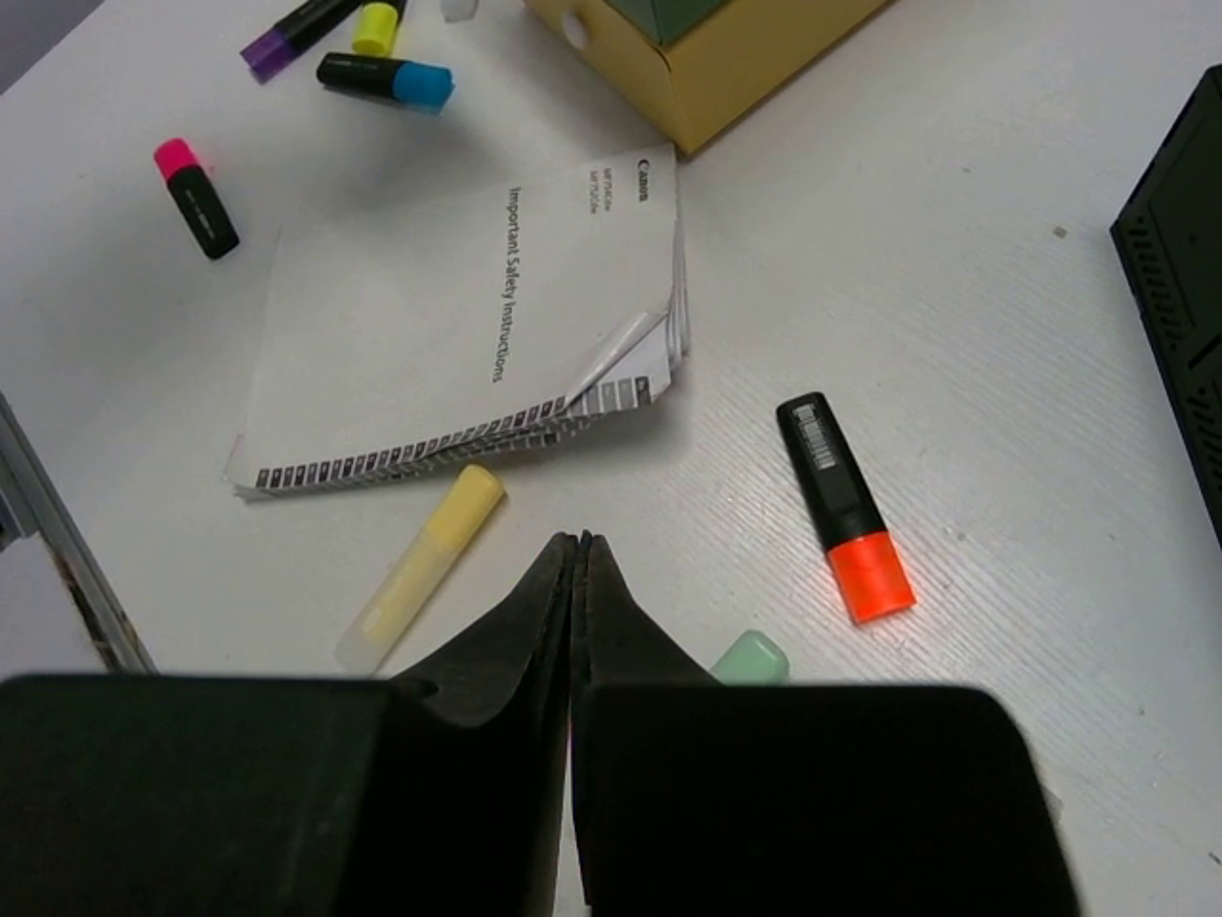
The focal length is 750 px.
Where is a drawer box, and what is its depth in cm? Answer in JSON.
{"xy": [694, 85], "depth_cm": 37.3}
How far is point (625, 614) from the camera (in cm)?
10.2
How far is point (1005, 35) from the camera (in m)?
0.394
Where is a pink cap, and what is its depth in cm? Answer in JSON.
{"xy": [172, 157], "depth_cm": 50.8}
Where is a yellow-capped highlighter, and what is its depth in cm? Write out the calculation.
Location: (478, 491)
Endpoints: (401, 559), (438, 586)
Apparent size = √((438 - 401)² + (586 - 559)²) = 46 px
Real size ≈ 2.3 cm
Depth = focal length · real size / apparent size = 750 · 2.3 / 46 = 37.5 cm
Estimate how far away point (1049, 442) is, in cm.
32.5
